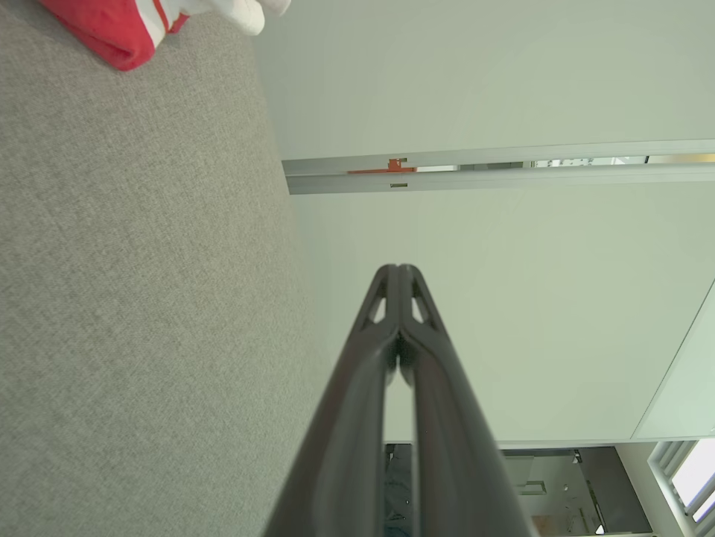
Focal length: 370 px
Input: Please identify which of point (133, 154) and point (483, 122) is nearest the camera.
A: point (483, 122) B: point (133, 154)
Output: B: point (133, 154)
Input: whats closer to the camera point (675, 215) or point (225, 397)
A: point (675, 215) B: point (225, 397)
Output: B: point (225, 397)
Input: How far back from the lens is point (637, 88)?
A: 90 millimetres B: 309 millimetres C: 572 millimetres D: 167 millimetres
Output: C: 572 millimetres
